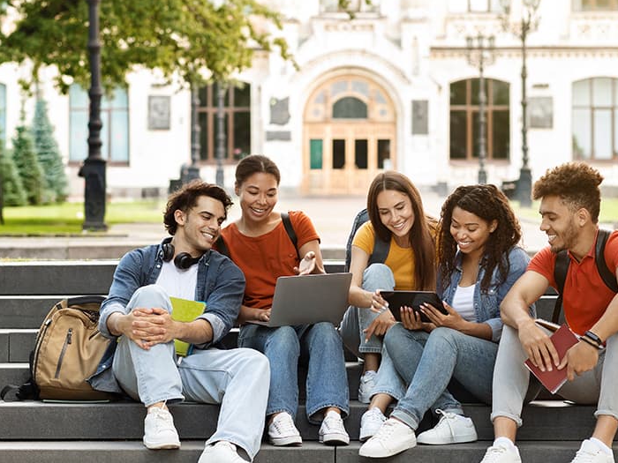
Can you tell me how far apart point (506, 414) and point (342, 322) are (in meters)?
1.25

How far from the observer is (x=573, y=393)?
6.47 metres

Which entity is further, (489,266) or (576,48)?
(576,48)

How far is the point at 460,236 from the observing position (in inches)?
265

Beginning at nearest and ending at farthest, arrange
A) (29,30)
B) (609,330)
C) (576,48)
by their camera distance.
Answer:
(609,330)
(29,30)
(576,48)

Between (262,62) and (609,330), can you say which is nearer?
(609,330)

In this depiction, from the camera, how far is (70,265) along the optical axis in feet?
26.6

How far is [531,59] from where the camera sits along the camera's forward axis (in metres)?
42.5

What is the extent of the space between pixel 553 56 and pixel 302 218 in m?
36.5

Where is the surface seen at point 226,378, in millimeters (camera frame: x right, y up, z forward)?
(-404, -724, 6468)

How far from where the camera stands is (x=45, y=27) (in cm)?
2144

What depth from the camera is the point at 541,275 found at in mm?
6505

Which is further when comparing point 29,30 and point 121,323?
point 29,30

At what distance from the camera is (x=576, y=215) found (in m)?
6.35

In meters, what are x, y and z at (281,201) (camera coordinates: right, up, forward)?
(-0.85, 0.92, 40.56)

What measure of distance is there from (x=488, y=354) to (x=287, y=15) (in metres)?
36.7

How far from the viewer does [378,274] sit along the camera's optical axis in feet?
22.6

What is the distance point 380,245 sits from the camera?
7134mm

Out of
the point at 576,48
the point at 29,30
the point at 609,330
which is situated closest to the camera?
the point at 609,330

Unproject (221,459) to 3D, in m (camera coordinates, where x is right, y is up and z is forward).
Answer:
(-0.41, -1.06, 6.11)

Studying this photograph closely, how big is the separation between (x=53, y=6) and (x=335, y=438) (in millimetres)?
16839

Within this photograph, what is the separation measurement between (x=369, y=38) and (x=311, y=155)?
4319 millimetres

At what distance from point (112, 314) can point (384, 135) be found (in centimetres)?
3701
